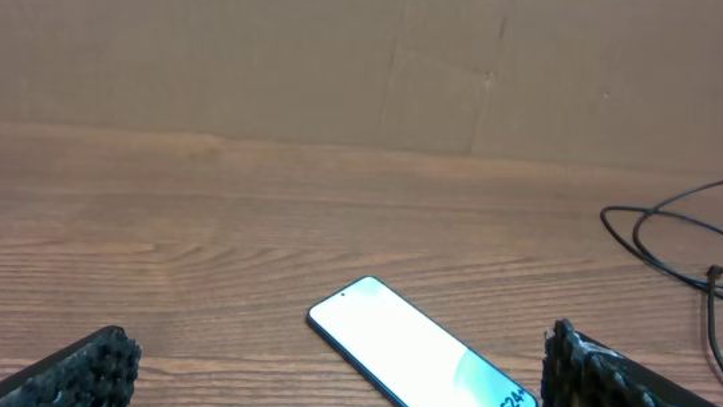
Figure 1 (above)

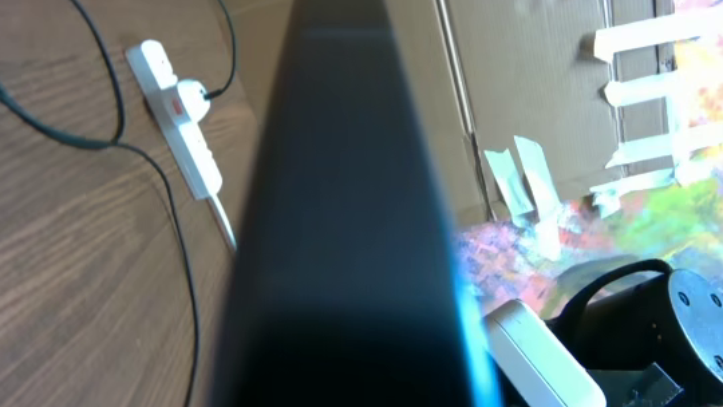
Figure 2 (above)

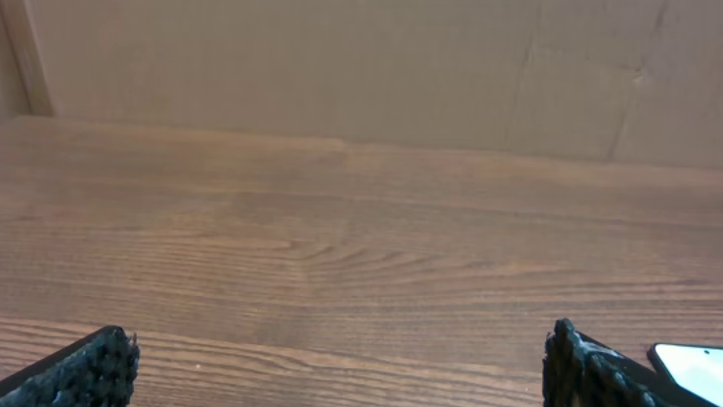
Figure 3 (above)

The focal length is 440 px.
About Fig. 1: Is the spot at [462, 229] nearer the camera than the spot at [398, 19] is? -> yes
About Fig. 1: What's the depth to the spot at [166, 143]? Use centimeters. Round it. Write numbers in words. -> fifty-five centimetres
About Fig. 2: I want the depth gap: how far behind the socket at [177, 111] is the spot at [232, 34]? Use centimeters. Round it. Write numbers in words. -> thirty-five centimetres
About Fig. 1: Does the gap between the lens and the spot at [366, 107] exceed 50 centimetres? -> yes
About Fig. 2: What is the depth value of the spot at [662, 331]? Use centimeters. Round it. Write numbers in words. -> nineteen centimetres
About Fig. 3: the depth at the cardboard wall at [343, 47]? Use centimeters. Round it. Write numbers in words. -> fifty-six centimetres
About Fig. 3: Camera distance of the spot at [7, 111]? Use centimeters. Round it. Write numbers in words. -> sixty-two centimetres
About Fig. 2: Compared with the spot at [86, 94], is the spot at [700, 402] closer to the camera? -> yes
